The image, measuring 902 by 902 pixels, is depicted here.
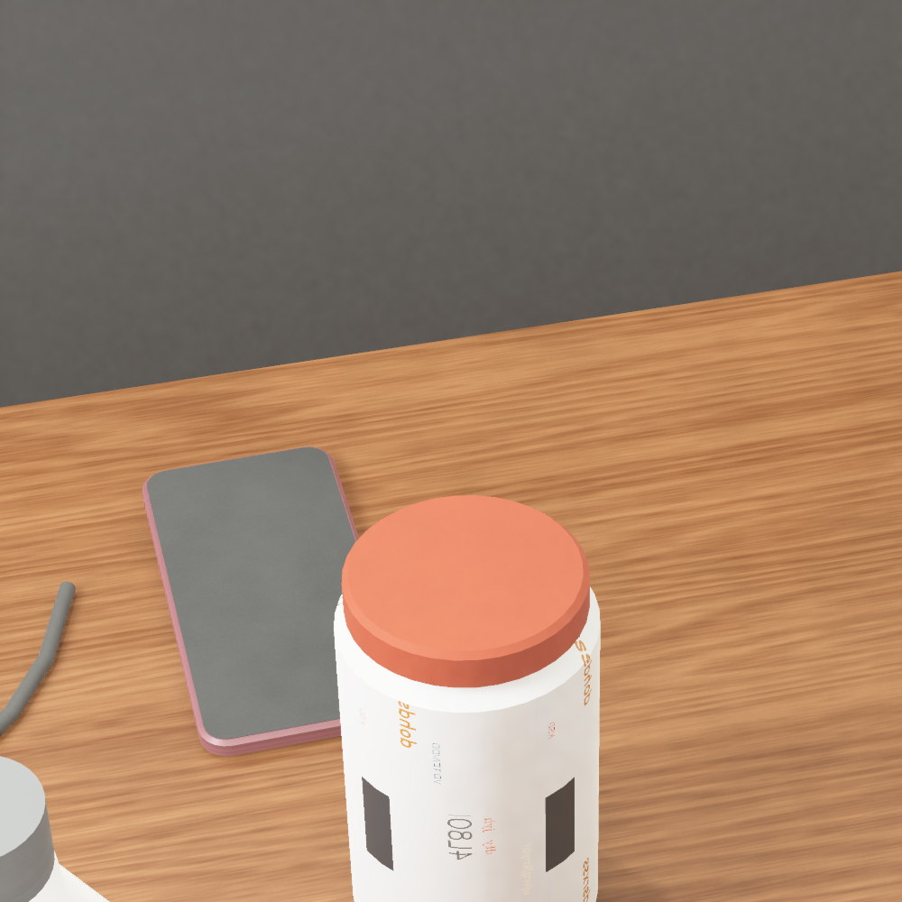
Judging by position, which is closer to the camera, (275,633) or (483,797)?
(483,797)

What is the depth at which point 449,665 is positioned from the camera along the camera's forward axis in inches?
31.99

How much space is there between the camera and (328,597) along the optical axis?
1038mm

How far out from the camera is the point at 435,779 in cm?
83.9

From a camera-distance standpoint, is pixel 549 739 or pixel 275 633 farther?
pixel 275 633

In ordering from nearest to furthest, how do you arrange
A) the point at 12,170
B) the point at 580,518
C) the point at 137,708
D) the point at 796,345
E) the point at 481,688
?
1. the point at 481,688
2. the point at 137,708
3. the point at 580,518
4. the point at 796,345
5. the point at 12,170

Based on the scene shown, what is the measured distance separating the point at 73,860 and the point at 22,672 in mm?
99

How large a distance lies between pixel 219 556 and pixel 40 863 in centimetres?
52.0

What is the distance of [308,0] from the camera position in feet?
4.352

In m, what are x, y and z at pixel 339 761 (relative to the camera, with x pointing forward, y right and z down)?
(0.982, -0.040, 0.110)

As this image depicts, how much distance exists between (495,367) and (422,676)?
0.358 meters

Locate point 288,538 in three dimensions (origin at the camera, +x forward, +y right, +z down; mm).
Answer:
(1065, -63, 34)

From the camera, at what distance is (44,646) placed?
3.362 feet

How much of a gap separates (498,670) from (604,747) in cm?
17.9

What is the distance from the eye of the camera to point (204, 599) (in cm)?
103.9

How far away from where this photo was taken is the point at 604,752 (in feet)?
3.222

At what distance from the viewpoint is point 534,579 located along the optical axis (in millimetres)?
835
